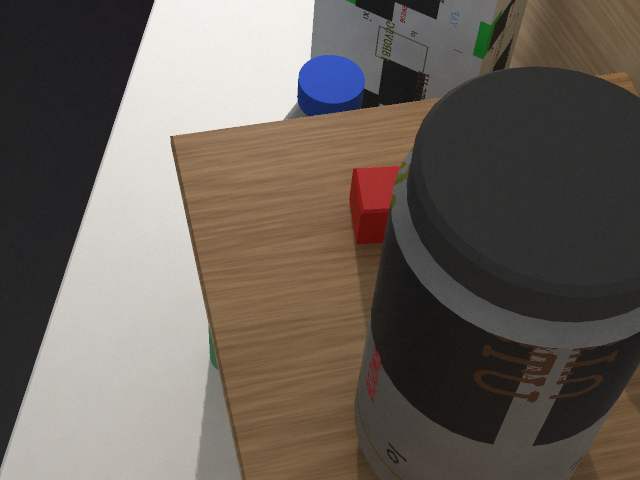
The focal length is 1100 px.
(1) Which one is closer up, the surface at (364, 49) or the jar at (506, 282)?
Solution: jar at (506, 282)
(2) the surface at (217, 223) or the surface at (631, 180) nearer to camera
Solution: surface at (631, 180)
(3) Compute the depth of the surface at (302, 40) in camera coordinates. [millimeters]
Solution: 719
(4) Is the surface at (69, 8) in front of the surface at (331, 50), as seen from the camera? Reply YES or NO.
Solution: NO
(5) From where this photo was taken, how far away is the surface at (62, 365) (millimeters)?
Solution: 570
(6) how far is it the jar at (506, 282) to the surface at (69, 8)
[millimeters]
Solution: 1888
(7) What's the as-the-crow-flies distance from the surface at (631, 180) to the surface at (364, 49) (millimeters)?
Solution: 314
